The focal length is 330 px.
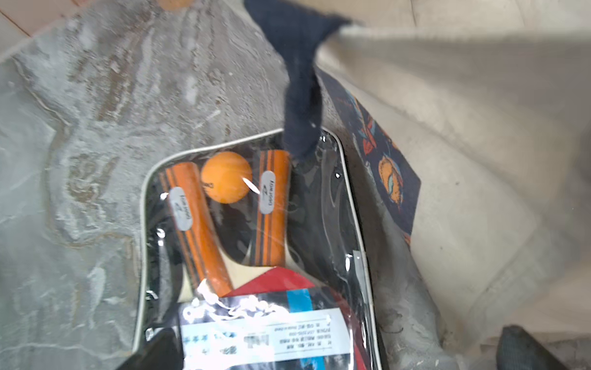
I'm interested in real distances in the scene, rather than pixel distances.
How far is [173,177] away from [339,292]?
0.156 metres

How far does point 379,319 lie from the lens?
24.8cm

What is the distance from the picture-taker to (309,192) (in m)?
0.277

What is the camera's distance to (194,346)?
0.250m

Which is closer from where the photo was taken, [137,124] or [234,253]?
[234,253]

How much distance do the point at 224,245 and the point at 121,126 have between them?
0.181 meters

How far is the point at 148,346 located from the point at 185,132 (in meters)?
0.275

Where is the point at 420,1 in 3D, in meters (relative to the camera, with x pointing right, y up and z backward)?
(0.127, 0.174, -0.306)

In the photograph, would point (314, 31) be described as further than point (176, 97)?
No

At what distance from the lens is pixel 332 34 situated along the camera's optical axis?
0.073 meters

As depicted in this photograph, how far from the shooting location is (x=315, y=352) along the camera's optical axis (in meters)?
0.228

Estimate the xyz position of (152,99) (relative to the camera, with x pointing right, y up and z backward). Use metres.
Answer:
(-0.145, 0.085, -0.364)

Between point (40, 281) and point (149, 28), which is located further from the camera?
point (149, 28)

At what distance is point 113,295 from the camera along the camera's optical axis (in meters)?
0.299

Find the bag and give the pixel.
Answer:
(553, 125)

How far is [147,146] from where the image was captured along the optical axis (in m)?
0.345

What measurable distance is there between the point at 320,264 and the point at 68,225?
234 millimetres

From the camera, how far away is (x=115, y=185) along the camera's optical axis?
0.337 meters
